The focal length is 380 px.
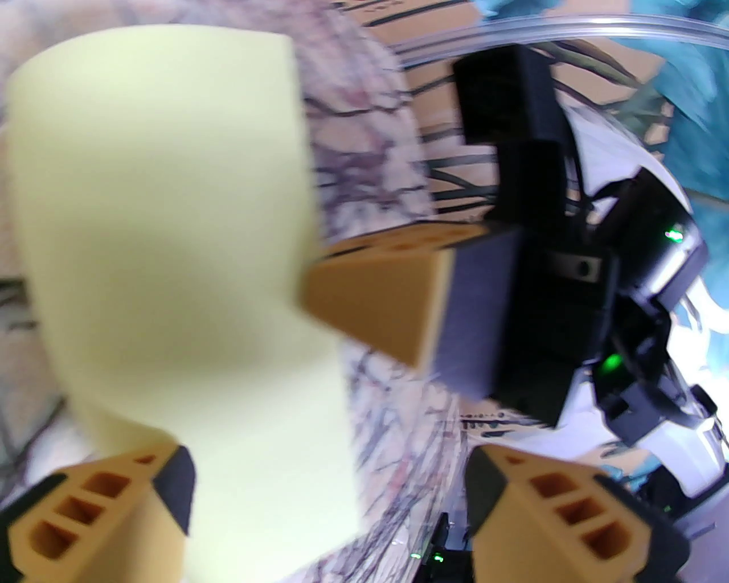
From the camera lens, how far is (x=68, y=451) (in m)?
0.093

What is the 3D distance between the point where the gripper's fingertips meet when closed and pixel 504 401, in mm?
77

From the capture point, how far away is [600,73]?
0.426 meters

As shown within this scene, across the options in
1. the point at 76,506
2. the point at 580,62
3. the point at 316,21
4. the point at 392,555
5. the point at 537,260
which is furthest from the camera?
the point at 580,62

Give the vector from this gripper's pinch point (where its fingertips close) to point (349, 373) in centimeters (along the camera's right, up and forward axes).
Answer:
(1.9, -2.2, 18.1)

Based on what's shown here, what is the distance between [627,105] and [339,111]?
52.4 centimetres

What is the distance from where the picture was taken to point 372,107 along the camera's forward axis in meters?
0.378

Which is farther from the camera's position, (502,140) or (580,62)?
(580,62)

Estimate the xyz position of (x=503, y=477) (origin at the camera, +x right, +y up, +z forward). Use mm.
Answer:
(39, -44, 69)

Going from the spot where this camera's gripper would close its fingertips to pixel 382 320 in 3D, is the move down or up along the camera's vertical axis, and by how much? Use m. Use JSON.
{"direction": "up", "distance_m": 0.035}

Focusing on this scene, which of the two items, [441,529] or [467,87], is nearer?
[467,87]

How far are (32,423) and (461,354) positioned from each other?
0.449 feet

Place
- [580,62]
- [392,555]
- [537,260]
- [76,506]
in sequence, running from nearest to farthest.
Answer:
[76,506], [537,260], [392,555], [580,62]

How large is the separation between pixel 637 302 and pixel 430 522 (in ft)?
1.494

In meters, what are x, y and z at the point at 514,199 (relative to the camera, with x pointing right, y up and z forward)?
(0.078, 0.034, 0.144)

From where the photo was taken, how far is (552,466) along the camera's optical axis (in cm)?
6.9

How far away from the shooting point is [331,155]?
280 mm

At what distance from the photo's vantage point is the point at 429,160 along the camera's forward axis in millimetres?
608

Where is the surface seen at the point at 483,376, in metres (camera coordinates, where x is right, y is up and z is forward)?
(0.051, -0.031, 0.115)

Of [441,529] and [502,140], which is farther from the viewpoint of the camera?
[441,529]

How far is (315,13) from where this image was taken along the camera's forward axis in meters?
0.284

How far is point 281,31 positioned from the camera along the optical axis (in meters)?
0.233

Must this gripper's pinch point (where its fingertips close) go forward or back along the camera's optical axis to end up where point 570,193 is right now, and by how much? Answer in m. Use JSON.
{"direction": "forward", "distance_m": 0.050}

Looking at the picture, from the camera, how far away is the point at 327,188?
10.62 inches

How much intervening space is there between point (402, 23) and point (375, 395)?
0.506m

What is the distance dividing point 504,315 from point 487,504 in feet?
0.203

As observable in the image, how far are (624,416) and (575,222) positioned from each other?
0.126m
